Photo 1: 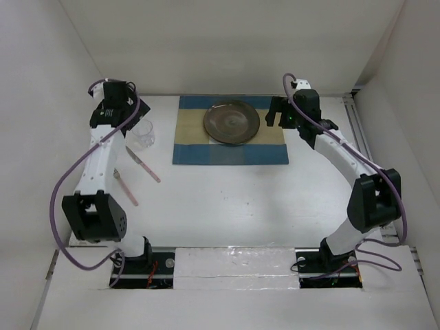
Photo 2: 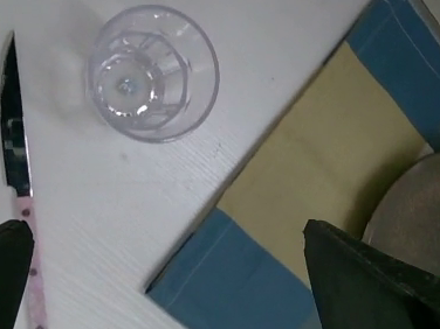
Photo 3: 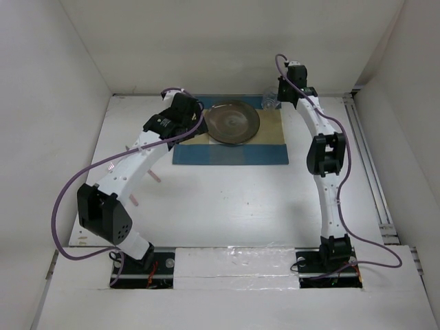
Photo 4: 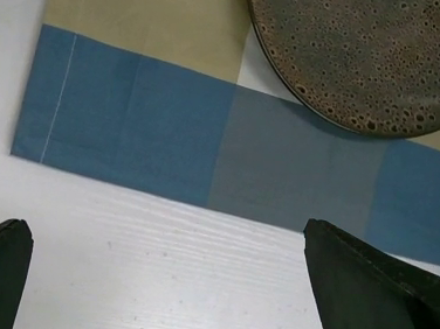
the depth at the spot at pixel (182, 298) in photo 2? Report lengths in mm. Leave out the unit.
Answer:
383
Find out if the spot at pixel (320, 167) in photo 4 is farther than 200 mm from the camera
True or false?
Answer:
true
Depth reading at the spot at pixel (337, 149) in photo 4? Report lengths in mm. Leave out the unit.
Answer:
376
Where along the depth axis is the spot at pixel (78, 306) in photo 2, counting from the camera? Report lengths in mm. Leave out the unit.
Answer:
353
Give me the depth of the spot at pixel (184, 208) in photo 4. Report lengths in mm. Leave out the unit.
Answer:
350
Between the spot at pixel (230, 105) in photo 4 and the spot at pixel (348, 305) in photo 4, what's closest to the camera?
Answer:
spot at pixel (348, 305) in photo 4
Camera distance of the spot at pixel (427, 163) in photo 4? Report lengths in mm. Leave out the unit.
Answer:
400
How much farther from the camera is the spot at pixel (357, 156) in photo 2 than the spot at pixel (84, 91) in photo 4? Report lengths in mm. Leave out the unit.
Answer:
125
